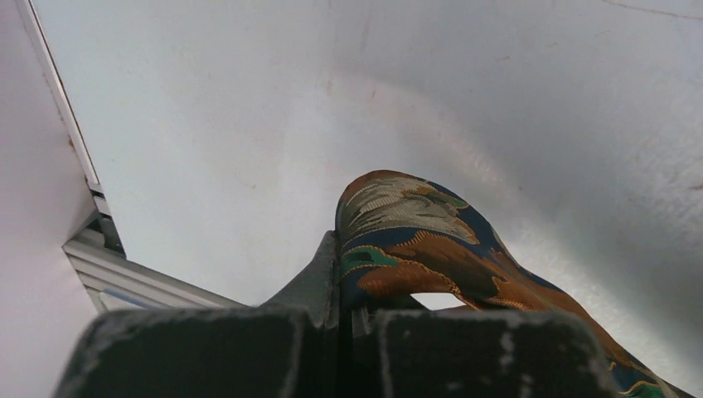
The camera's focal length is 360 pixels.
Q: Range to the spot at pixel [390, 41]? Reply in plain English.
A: Looking through the camera, the spot at pixel [390, 41] is about 15.5 cm away.
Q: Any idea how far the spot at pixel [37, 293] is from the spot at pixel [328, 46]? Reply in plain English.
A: A straight line from the spot at pixel [37, 293] to the spot at pixel [328, 46] would be 39.5 cm long.
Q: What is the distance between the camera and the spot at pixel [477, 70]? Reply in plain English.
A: The estimated depth of the spot at pixel [477, 70] from the camera is 15.3 cm.
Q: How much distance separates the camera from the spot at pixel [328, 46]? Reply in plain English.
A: From where the picture was taken, the spot at pixel [328, 46] is about 16.4 cm away.
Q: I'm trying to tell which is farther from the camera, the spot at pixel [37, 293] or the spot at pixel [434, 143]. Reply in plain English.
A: Between the spot at pixel [37, 293] and the spot at pixel [434, 143], the object deeper in the scene is the spot at pixel [37, 293].
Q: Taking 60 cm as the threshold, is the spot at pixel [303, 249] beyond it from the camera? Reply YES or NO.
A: NO.
